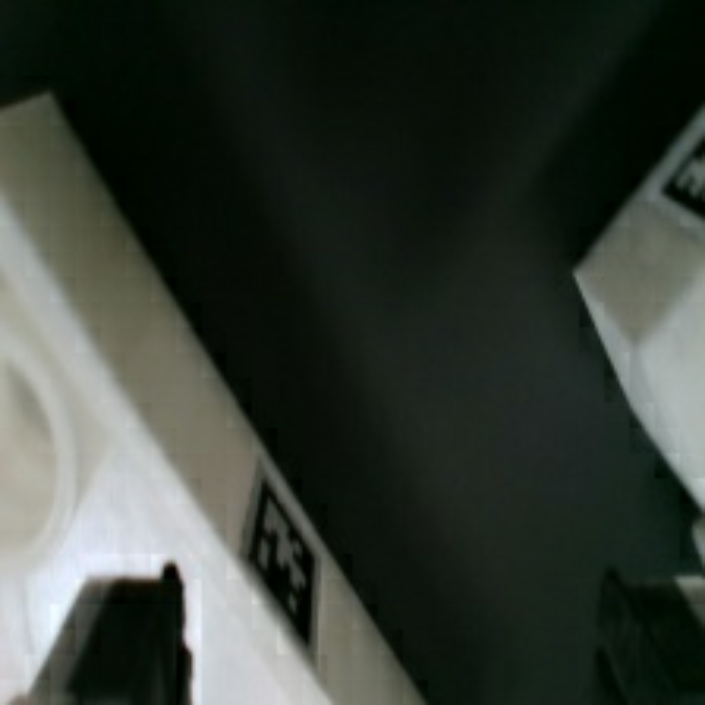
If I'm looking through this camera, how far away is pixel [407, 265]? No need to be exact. 5in
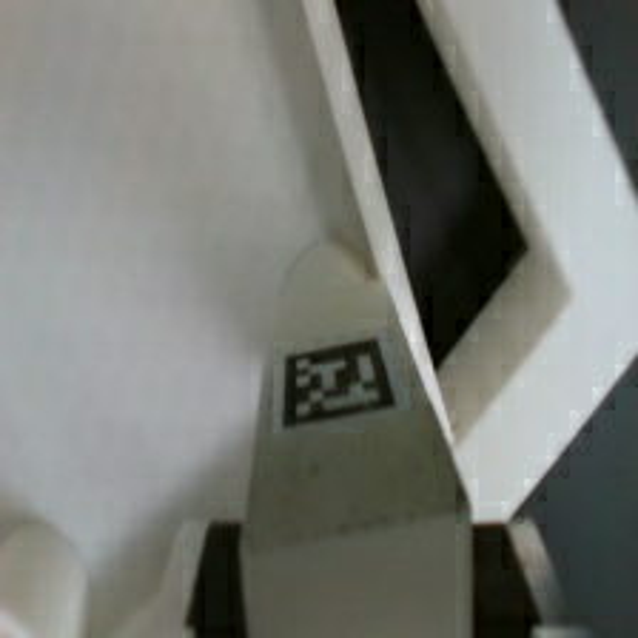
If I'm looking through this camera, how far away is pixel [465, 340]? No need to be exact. 6in
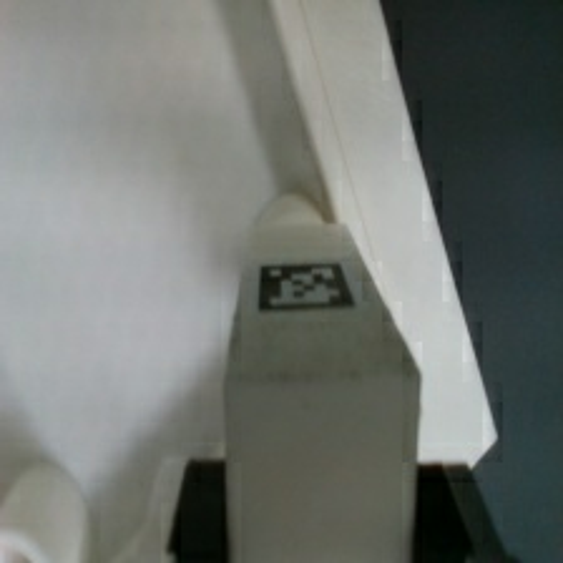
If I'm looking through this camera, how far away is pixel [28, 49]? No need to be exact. 5in
